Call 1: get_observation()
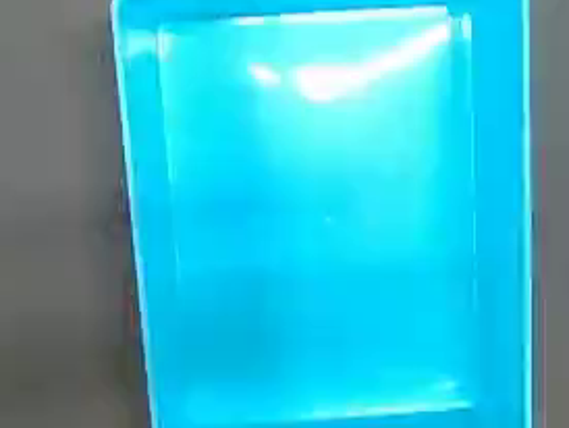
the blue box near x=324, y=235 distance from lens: 58 cm
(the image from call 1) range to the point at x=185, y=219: 58 cm
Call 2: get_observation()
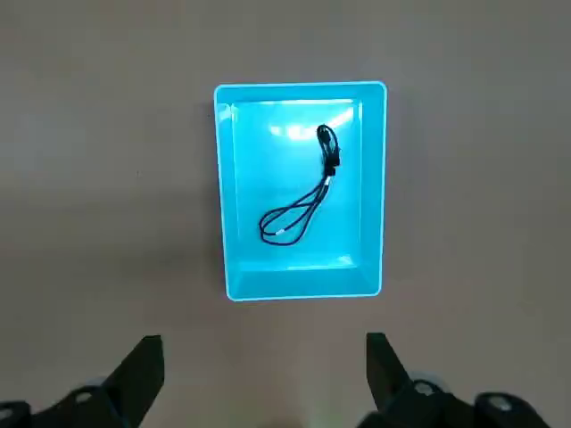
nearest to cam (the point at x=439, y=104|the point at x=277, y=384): The point at x=439, y=104
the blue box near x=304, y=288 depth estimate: 57 cm
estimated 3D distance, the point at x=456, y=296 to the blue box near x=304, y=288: 30 cm
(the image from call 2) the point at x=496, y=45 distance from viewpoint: 56 cm
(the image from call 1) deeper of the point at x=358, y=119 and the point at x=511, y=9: The point at x=358, y=119
